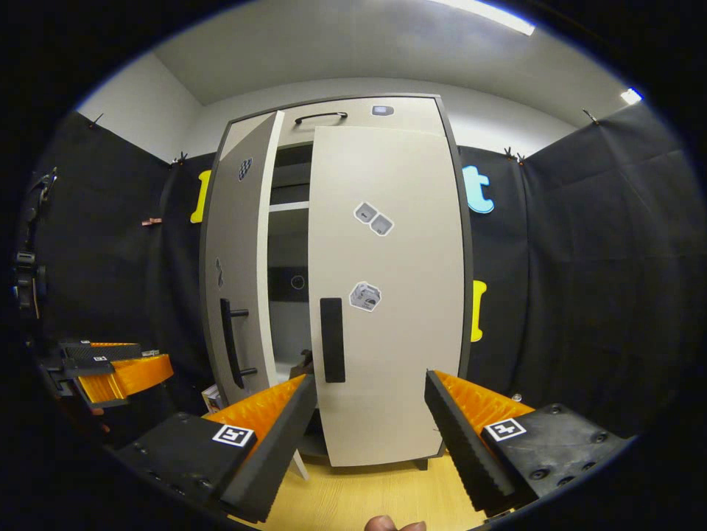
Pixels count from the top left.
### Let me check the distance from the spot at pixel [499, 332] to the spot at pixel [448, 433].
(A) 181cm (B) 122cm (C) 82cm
B

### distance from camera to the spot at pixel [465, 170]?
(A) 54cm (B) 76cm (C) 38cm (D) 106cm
D

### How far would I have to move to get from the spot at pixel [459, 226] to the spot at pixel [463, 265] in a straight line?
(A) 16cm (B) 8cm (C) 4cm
B

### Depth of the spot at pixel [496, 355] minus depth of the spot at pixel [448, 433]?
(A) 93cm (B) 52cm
A

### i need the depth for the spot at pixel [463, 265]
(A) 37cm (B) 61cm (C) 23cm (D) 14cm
A

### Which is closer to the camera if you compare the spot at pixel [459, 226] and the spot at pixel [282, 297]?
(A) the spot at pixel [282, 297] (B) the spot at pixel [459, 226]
B

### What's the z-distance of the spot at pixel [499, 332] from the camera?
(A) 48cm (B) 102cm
B

